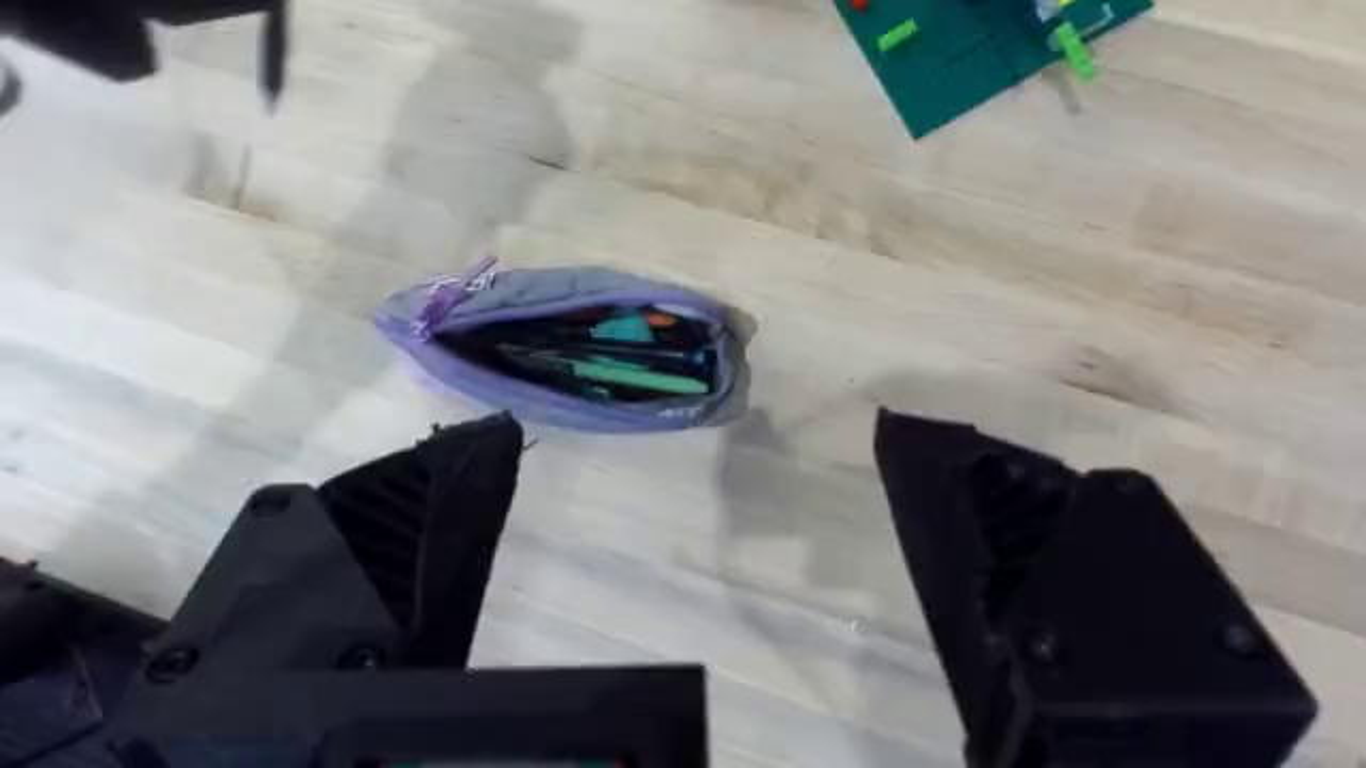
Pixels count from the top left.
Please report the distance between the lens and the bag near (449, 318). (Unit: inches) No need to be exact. 17
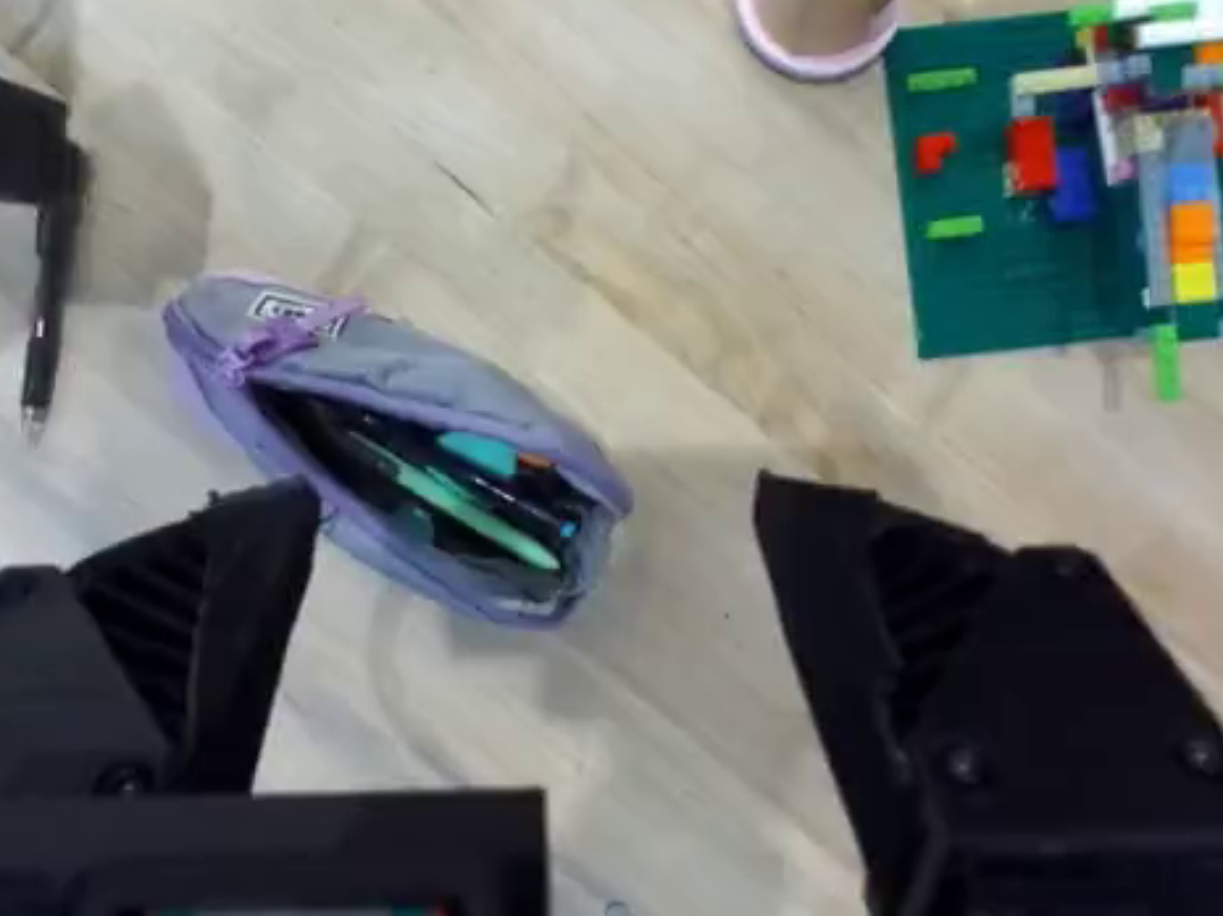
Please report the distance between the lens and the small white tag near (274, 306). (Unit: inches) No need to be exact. 16
